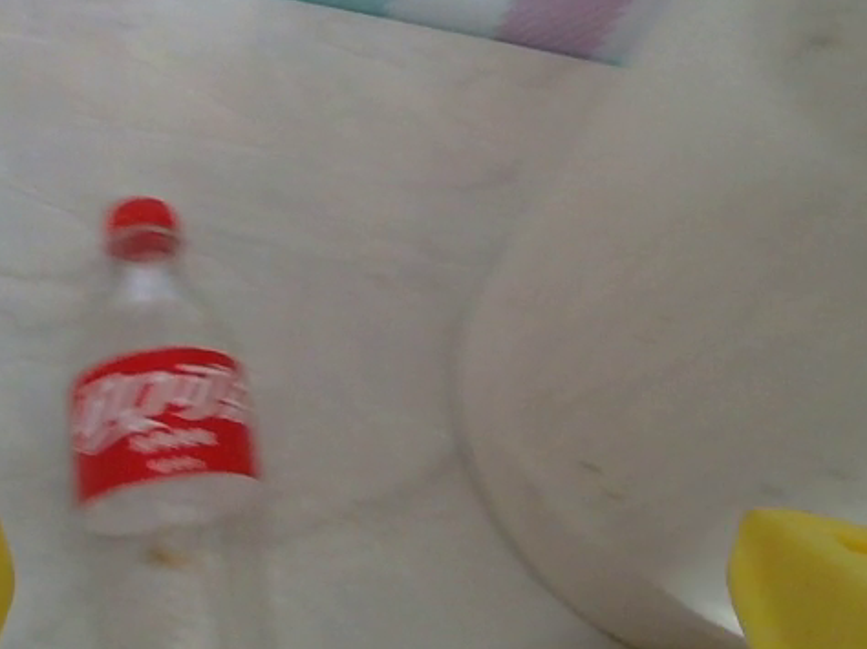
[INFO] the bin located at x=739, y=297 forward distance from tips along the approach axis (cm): 8.8
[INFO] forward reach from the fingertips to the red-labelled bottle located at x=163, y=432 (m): 0.115
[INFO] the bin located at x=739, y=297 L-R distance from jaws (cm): right by 9.3
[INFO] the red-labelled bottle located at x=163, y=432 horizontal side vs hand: left
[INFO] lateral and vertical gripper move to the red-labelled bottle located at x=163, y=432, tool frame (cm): left by 6.4, down by 7.1
